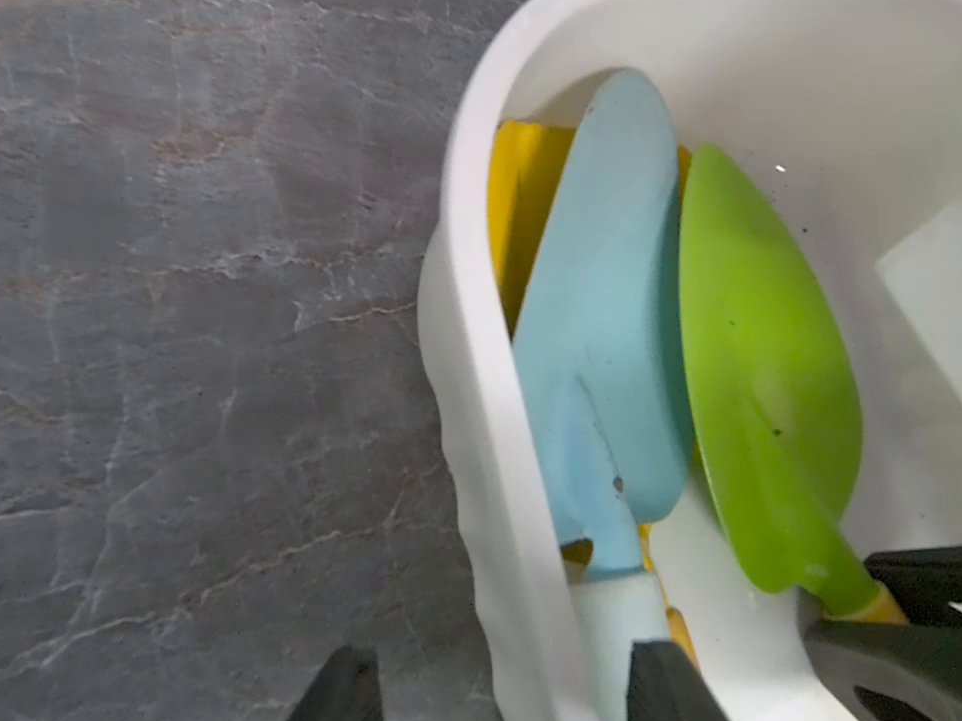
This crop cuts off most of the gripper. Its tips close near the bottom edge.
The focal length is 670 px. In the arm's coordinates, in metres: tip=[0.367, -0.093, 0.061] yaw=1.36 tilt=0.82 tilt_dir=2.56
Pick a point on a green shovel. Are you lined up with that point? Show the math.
Green shovel: at (760, 368)
Where the gripper would land if it went straight down: (487, 691)
Offset right in the picture ≈ 0.090 m
Offset up in the picture ≈ 0.057 m
Picture right, in the arm's axes = (cos(yaw), sin(yaw)) = (cos(1.36), sin(1.36)) = (0.209, 0.978)
Picture up, in the arm's axes = (-sin(yaw), cos(yaw)) = (-0.978, 0.209)
Move = offset right × picture right + offset up × picture up = 0.090 × (0.209, 0.978) + 0.057 × (-0.978, 0.209) = (-0.037, 0.100) m
New position = tip + move = (0.367, -0.093) + (-0.037, 0.100) = (0.330, 0.007) m
Length of the move = √((-0.037)² + 0.100²) = 0.107 m
Lined up (within 0.02 m)? 0.107 ≥ 0.02, so no
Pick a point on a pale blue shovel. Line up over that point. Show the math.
Pale blue shovel: at (605, 306)
Where the gripper would land if it went straight down: (487, 691)
Offset right in the picture ≈ 0.036 m
Offset up in the picture ≈ 0.064 m
Picture right, in the arm's axes = (cos(yaw), sin(yaw)) = (cos(1.36), sin(1.36)) = (0.209, 0.978)
Picture up, in the arm's axes = (-sin(yaw), cos(yaw)) = (-0.978, 0.209)
Move = offset right × picture right + offset up × picture up = 0.036 × (0.209, 0.978) + 0.064 × (-0.978, 0.209) = (-0.055, 0.049) m
New position = tip + move = (0.367, -0.093) + (-0.055, 0.049) = (0.312, -0.044) m
Length of the move = √((-0.055)² + 0.049²) = 0.074 m
Already lined up (within 0.02 m)? 0.074 ≥ 0.02, so no
